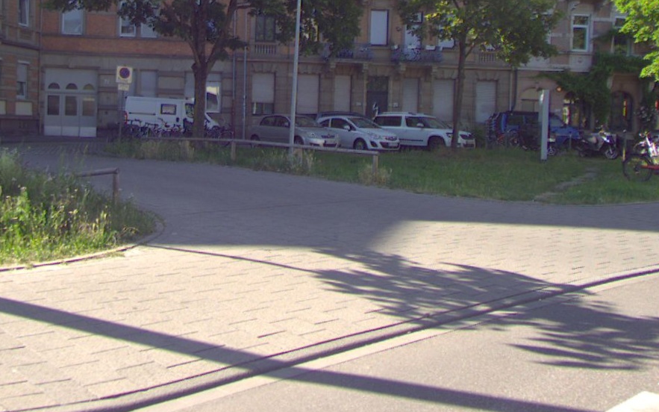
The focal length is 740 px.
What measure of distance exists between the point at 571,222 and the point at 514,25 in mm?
13414

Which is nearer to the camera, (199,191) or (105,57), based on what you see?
(199,191)

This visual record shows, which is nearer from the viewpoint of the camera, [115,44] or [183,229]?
[183,229]

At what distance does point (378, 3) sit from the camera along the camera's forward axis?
135 ft

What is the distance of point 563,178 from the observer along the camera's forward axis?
20004 mm

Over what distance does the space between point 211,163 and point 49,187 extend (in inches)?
431

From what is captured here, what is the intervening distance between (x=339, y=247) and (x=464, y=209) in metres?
4.43

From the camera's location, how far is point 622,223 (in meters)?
12.3

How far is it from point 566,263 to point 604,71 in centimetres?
3871

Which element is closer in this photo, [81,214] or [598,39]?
[81,214]

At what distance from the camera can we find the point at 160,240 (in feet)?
26.9

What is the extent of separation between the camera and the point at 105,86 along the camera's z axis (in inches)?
1466

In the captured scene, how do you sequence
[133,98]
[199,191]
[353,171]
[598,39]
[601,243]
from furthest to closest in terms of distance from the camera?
[598,39]
[133,98]
[353,171]
[199,191]
[601,243]

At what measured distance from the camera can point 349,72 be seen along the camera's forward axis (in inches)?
1627

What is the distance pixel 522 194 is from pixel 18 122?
27451 mm

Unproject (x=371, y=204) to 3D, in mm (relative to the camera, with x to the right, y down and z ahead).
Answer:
(629, -27, 12391)

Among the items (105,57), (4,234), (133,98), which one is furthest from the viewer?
(105,57)

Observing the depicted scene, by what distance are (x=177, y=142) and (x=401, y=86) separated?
67.0 feet

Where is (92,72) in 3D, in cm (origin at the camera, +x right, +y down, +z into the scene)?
(-1248, -674, 3737)

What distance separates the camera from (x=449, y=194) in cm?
1430

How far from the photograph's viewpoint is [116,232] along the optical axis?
8.15m

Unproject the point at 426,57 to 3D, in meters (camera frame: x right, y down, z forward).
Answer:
(5.13, -7.74, 41.37)

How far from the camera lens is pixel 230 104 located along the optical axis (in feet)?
129
